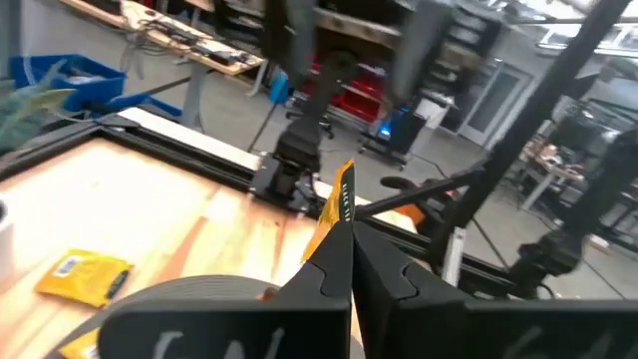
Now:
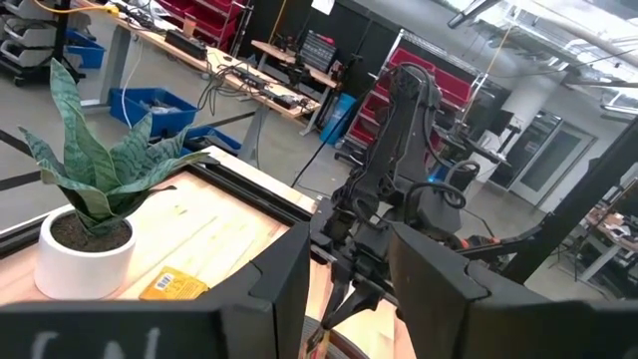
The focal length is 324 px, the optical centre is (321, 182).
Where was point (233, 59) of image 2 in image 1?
[157, 13]
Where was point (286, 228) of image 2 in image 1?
[227, 189]
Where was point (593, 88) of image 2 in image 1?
[529, 27]
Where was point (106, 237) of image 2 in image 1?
out of view
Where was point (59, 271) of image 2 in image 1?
out of view
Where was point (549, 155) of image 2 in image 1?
[492, 96]
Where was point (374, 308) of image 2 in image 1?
hidden
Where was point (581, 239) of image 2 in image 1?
[522, 172]
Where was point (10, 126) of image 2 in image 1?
out of view
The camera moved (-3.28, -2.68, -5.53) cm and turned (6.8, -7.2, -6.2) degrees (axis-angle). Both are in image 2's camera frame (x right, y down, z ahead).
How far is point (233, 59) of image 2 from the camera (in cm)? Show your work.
In image 1: (157, 13)
Lens distortion: small
Without the rotation = (157, 13) rotated by (-6.8, 7.2, 6.2) degrees = (227, 53)
Disparity in x = 227 − 233 = -6 px, too small to triangulate
Estimated depth ≈ 235.3 cm
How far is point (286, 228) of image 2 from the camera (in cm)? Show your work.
In image 1: (227, 189)
Lens distortion: small
Without the rotation = (227, 189) rotated by (-6.8, 7.2, 6.2) degrees = (267, 219)
Disparity in x = 267 − 286 = -19 px
Pixels from centre = 267 − 321 = -54 px
Depth = (focal length × move right − pixels from centre × move ahead) / disparity = (324 × (-3.28) − (-54) × (-5.53)) / (-19) = (-1062.72 − 298.62) / (-19) = -1361.34 / (-19) = 71.6 cm
